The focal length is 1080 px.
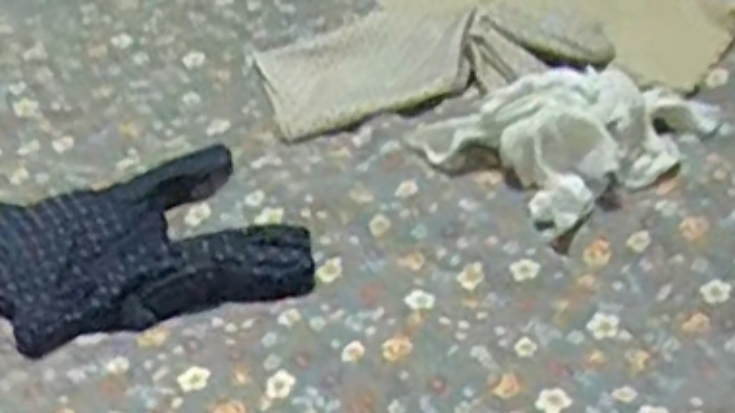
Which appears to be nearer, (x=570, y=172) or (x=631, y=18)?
(x=570, y=172)

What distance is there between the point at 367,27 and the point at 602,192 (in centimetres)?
18.3

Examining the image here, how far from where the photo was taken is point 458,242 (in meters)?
0.483

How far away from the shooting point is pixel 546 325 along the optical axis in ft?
1.466

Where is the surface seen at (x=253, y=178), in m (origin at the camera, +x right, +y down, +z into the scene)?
(-0.056, -0.014, 0.528)

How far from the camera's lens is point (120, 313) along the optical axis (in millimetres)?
455

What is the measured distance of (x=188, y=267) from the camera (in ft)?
1.496

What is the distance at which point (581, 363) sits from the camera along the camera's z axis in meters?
0.433

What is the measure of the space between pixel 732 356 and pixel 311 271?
17.7 cm

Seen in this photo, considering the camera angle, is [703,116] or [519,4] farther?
[519,4]

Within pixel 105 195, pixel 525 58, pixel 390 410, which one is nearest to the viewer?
pixel 390 410

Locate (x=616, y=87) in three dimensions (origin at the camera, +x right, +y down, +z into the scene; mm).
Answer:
(113, -54, 496)

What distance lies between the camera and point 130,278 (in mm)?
457

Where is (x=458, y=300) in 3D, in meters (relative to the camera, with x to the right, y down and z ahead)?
(0.038, 0.040, 0.461)

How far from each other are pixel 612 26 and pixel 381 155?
15.7cm

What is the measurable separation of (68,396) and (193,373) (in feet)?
0.162

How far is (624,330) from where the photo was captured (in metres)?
0.447

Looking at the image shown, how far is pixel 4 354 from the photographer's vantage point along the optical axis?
447 millimetres

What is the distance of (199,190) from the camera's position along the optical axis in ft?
1.775

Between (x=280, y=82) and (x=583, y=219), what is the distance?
191 mm

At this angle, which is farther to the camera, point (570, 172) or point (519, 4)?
point (519, 4)

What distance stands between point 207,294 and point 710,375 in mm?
206

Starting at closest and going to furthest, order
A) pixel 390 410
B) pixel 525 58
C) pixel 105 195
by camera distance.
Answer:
pixel 390 410
pixel 105 195
pixel 525 58
